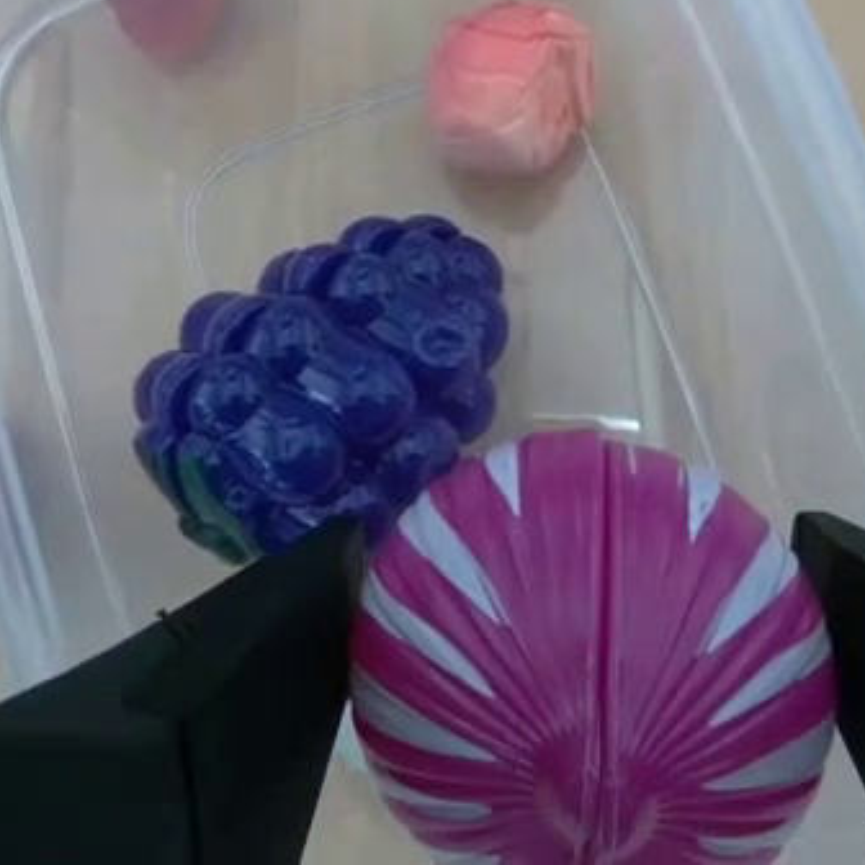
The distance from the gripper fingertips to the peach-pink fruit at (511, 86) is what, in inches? 2.9 inches
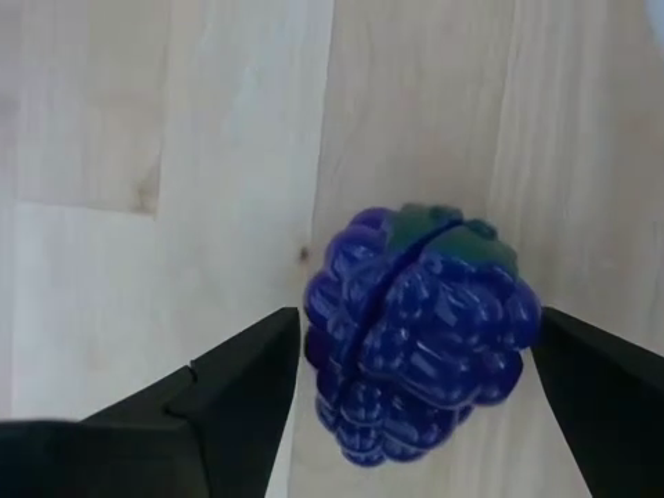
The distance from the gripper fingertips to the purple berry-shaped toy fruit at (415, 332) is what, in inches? 0.9 inches
